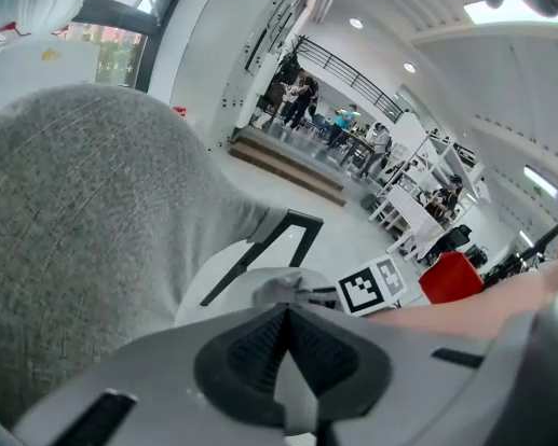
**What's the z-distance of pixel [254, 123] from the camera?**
around 233.6 cm

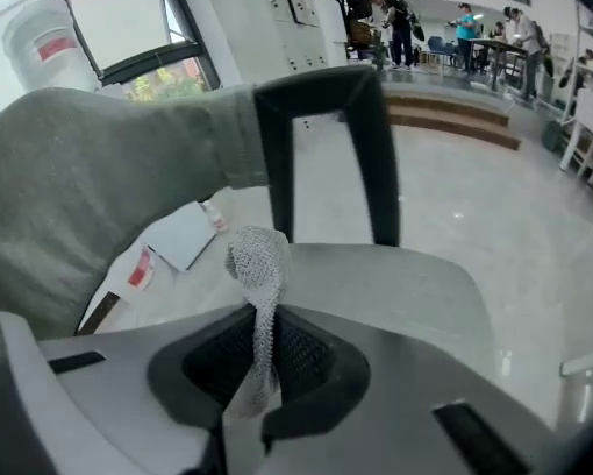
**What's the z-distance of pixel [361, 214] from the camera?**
around 85.1 cm

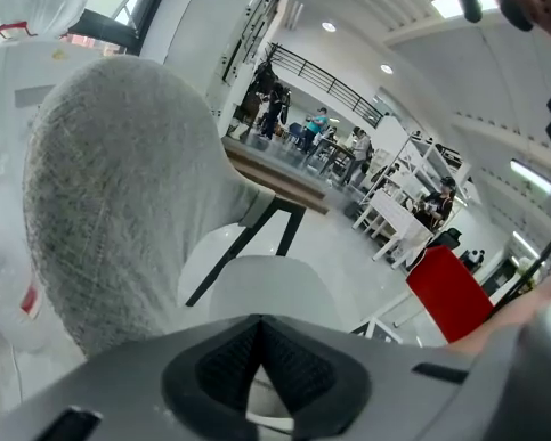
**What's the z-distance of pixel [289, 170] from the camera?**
around 273.0 cm

